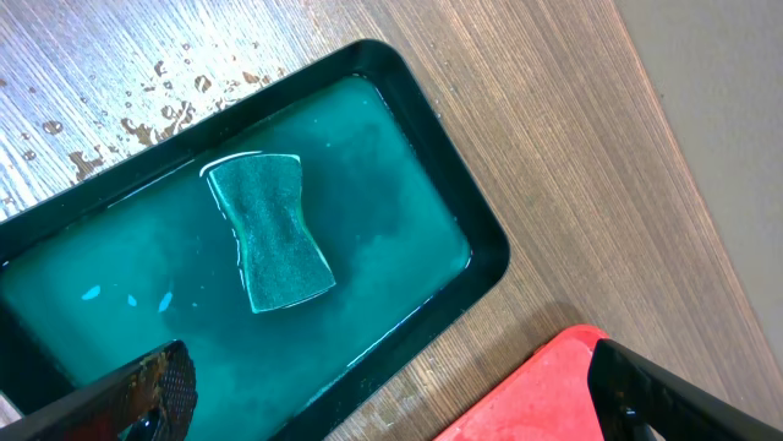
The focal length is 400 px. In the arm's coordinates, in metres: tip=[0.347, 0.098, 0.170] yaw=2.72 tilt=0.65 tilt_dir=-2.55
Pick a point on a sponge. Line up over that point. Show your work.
Sponge: pixel (253, 181)
Where the gripper would land: (295, 298)
Gap right in the picture ≈ -0.026 m
Gap up in the picture ≈ 0.067 m
Picture right, in the arm's axes = (cos(yaw), sin(yaw)) = (cos(2.72), sin(2.72)) = (-0.912, 0.409)
Picture up, in the arm's axes = (-sin(yaw), cos(yaw)) = (-0.409, -0.912)
Move = gap right × picture right + gap up × picture up = -0.026 × (-0.912, 0.409) + 0.067 × (-0.409, -0.912) = (-0.004, -0.072) m
New position = tip + move = (0.347, 0.098) + (-0.004, -0.072) = (0.343, 0.026) m
Distance to move = √((-0.004)² + (-0.072)²) = 0.072 m
Lined up before the move (within 0.02 m)? 0.072 ≥ 0.02, so no
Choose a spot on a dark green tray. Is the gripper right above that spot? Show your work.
Dark green tray: pixel (33, 384)
Where the gripper would land: (295, 298)
Gap right in the picture ≈ -0.125 m
Gap up in the picture ≈ -0.041 m
Picture right, in the arm's axes = (cos(yaw), sin(yaw)) = (cos(2.72), sin(2.72)) = (-0.912, 0.409)
Picture up, in the arm's axes = (-sin(yaw), cos(yaw)) = (-0.409, -0.912)
Move = gap right × picture right + gap up × picture up = -0.125 × (-0.912, 0.409) + (-0.041) × (-0.409, -0.912) = (0.131, -0.014) m
New position = tip + move = (0.347, 0.098) + (0.131, -0.014) = (0.478, 0.084) m
Distance to move = √(0.131² + (-0.014)²) = 0.132 m
Lined up (within 0.02 m)? 0.132 ≥ 0.02, so no
